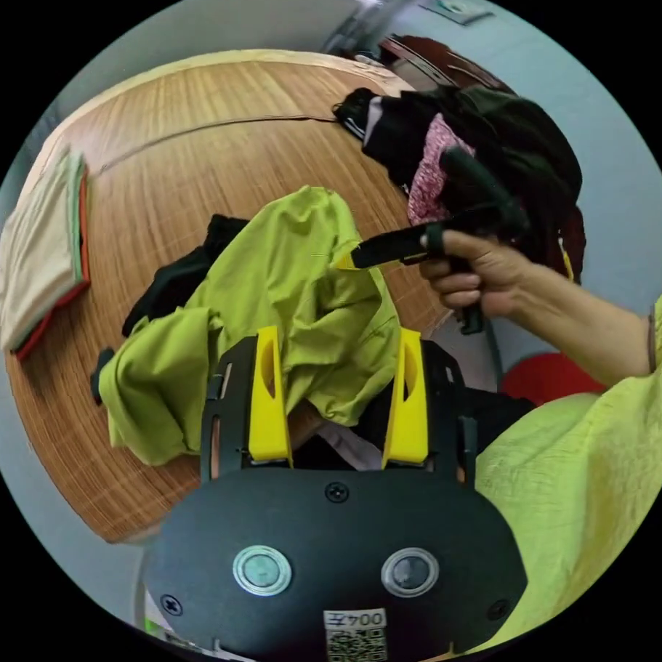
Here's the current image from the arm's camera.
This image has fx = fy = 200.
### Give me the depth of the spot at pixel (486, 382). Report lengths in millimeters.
About 1625 mm.

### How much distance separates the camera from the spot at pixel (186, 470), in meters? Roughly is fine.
The depth is 0.25 m.

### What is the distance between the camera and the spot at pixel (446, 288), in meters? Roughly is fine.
Estimated at 0.17 m.

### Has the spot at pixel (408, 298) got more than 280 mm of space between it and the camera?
yes

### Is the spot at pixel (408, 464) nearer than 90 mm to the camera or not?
yes

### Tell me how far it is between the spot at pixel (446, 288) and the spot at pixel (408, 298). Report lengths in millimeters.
Around 324 mm, point to point.

